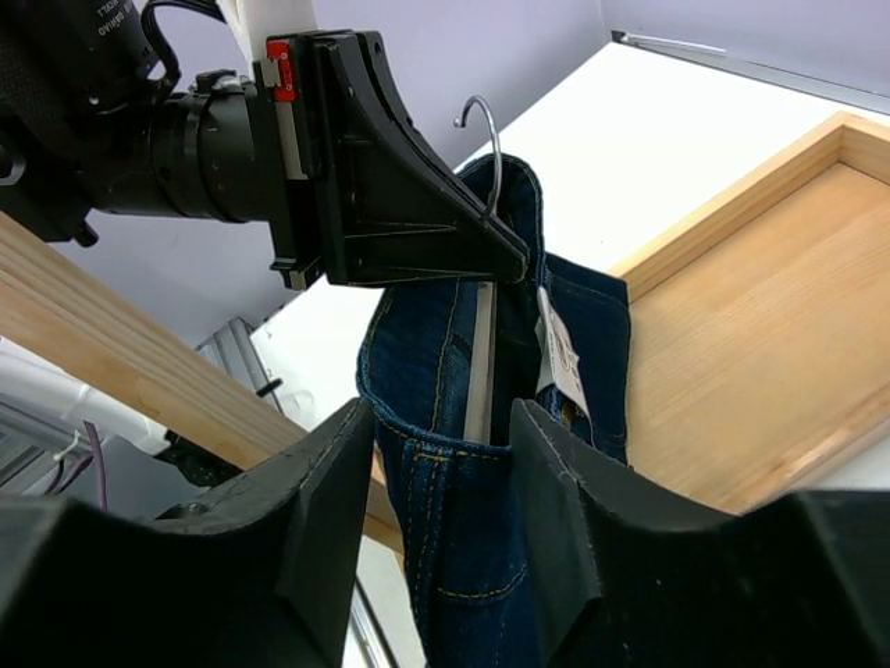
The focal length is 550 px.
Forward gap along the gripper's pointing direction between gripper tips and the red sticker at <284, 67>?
11.7 cm
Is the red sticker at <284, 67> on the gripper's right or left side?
left
